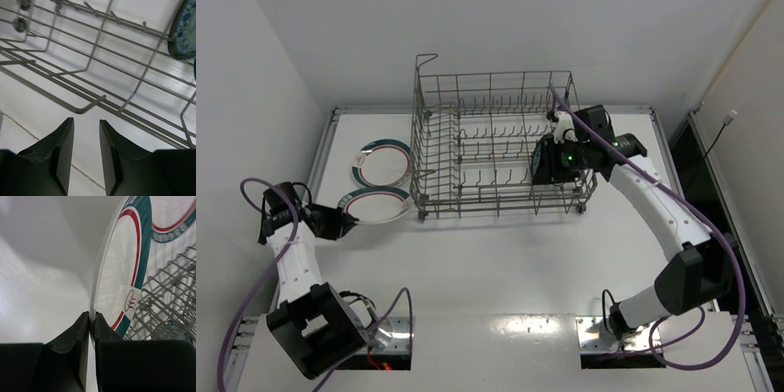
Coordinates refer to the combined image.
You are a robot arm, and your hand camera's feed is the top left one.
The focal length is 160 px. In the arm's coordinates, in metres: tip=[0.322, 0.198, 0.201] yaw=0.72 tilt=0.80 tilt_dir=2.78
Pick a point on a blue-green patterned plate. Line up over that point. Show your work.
Blue-green patterned plate: pixel (195, 28)
Spot straight below the gripper: (105, 110)
Offset right in the image ≈ 0.097 m
Offset up in the image ≈ 0.103 m
Image right, in the arm's axes = (cos(yaw), sin(yaw)) = (cos(0.72), sin(0.72)) = (0.752, 0.659)
Image up, in the arm's axes = (-sin(yaw), cos(yaw)) = (-0.659, 0.752)
Move = offset right · image right + offset up · image up = 0.097 · (0.752, 0.659) + 0.103 · (-0.659, 0.752) = (0.005, 0.141) m
Goal = tip + move = (0.322, 0.198) + (0.005, 0.141) = (0.327, 0.339) m
Length of the move = √(0.005² + 0.141²) = 0.141 m
Lined up to begin with (within 0.02 m)? 0.141 ≥ 0.02, so no
